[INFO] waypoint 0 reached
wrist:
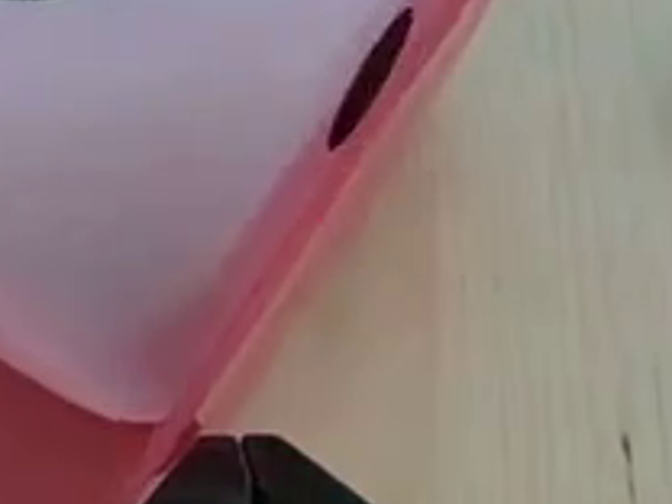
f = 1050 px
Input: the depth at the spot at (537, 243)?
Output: The camera sees the spot at (537, 243) at a depth of 20cm.
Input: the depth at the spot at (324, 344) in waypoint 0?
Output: The distance from the camera to the spot at (324, 344) in waypoint 0 is 19cm.
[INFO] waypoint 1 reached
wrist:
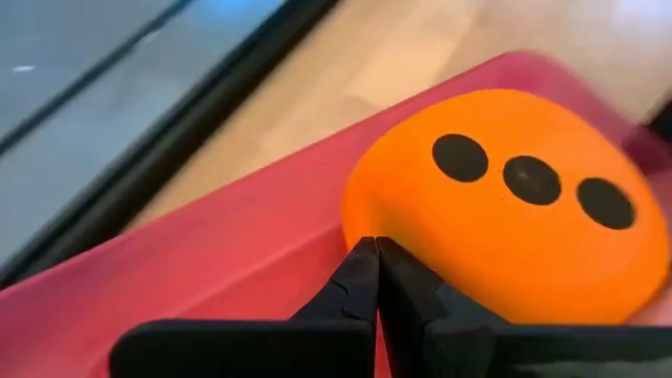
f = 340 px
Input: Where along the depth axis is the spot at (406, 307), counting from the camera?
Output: The z-distance from the camera to the spot at (406, 307) is 7cm.
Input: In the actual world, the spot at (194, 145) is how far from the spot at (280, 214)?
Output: The estimated distance from the spot at (280, 214) to the spot at (194, 145) is 9cm.
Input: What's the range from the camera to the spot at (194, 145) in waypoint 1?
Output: The estimated depth of the spot at (194, 145) in waypoint 1 from the camera is 24cm.
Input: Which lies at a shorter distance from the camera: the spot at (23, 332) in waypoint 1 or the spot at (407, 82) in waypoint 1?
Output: Comparing the spot at (23, 332) in waypoint 1 and the spot at (407, 82) in waypoint 1, the smaller distance from the camera belongs to the spot at (23, 332) in waypoint 1.
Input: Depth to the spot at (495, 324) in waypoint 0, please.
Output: The distance from the camera to the spot at (495, 324) in waypoint 0 comes out to 19cm.
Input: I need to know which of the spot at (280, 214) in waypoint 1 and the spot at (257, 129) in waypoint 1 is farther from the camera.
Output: Between the spot at (257, 129) in waypoint 1 and the spot at (280, 214) in waypoint 1, the one that lies farther from the camera is the spot at (257, 129) in waypoint 1.
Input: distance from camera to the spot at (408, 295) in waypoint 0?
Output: Measured from the camera, the spot at (408, 295) in waypoint 0 is 19cm away.
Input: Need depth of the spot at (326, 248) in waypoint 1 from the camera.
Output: The distance from the camera to the spot at (326, 248) in waypoint 1 comes out to 20cm.
